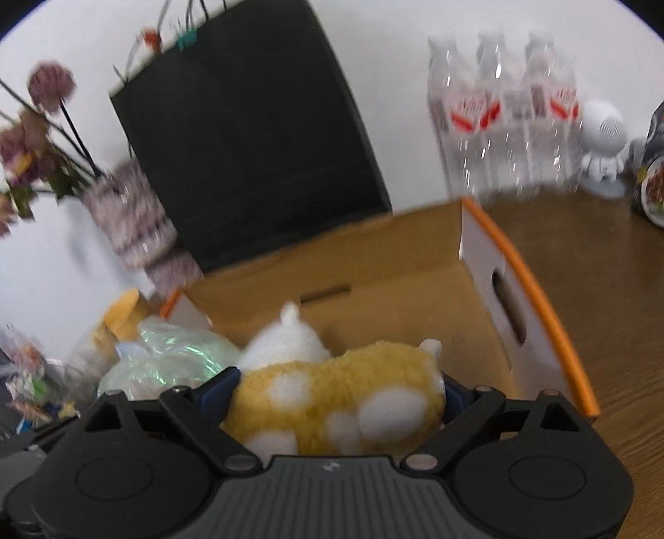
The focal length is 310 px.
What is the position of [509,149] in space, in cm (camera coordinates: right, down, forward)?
(21.9, -18.6, 30.6)

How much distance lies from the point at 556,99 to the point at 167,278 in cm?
57.8

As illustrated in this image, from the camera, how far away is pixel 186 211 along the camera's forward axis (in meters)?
0.325

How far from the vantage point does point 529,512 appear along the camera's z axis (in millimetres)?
35

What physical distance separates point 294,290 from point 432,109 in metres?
0.272

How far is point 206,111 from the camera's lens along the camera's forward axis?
0.246 m

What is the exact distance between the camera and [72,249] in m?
0.528

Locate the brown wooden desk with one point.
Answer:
[602,290]

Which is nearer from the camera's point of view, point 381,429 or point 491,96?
point 381,429

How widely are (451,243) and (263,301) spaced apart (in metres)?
0.207

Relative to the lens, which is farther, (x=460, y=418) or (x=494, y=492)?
(x=460, y=418)

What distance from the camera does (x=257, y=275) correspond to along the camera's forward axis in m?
0.314

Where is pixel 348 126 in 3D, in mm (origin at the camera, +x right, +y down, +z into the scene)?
(14, -155, 248)

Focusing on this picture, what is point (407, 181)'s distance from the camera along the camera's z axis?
1.289 ft

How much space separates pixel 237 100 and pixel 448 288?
0.268 m

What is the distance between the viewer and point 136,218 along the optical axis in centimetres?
34.3

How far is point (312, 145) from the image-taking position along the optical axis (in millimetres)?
265

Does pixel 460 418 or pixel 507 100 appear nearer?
pixel 460 418
